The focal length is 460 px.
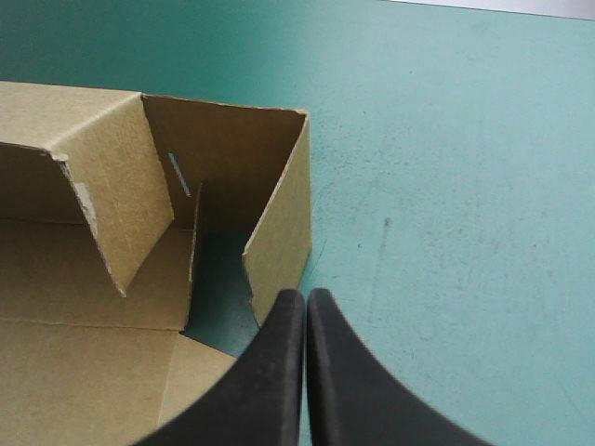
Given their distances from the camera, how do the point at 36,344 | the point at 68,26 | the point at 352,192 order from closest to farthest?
the point at 36,344, the point at 352,192, the point at 68,26

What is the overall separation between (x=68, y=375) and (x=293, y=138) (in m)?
0.250

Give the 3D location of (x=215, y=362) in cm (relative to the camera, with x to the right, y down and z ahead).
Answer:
(-6.4, 12.7, 36.2)

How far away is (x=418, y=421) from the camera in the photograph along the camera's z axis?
65mm

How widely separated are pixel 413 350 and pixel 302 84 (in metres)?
0.328

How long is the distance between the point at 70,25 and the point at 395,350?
0.577 meters

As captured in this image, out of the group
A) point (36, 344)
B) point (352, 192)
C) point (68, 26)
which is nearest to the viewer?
point (36, 344)

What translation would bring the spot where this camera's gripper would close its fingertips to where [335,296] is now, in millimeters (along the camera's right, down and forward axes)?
(32, 51, 276)

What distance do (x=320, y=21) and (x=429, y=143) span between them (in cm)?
24.3

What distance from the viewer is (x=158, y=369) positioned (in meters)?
0.358

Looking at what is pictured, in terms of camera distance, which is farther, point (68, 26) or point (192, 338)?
point (68, 26)

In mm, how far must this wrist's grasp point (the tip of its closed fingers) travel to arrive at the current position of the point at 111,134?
219

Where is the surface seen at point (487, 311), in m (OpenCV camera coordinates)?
(0.161, 0.093, 0.390)

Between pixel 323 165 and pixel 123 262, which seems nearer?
pixel 123 262

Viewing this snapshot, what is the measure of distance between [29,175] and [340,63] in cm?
36.4

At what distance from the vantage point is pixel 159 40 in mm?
600

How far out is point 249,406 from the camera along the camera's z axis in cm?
6.9

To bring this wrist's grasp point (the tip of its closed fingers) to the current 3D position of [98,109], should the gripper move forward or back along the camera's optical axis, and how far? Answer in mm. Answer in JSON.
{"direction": "forward", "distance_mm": 165}

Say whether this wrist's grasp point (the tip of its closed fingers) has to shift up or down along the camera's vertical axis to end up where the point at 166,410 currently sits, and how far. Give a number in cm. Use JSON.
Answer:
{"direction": "down", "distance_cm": 12.1}

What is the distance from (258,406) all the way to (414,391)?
32.3cm

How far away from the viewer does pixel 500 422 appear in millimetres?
343

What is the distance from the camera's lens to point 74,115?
0.278 m

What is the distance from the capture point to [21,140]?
0.247 m

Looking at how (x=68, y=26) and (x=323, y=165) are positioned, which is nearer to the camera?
(x=323, y=165)

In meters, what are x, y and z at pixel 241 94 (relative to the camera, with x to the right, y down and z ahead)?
(-0.065, -0.126, 0.543)

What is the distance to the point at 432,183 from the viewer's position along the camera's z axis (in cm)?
46.4

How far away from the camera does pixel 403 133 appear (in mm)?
503
